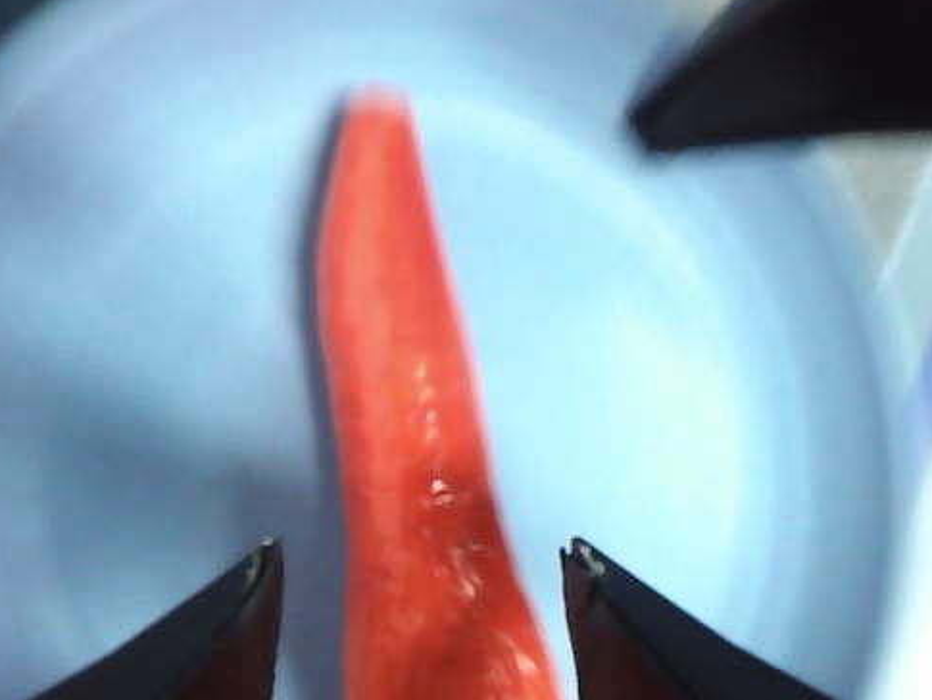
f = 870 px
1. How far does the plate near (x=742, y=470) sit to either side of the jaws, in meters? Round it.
0.08 m right, more or less.
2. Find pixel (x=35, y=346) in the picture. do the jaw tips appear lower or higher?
In the picture, the jaw tips appear lower than pixel (x=35, y=346).
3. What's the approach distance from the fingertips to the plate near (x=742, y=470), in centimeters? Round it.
The plate near (x=742, y=470) is 9 cm ahead.
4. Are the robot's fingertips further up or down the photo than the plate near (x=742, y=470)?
The robot's fingertips are further down in the photo.
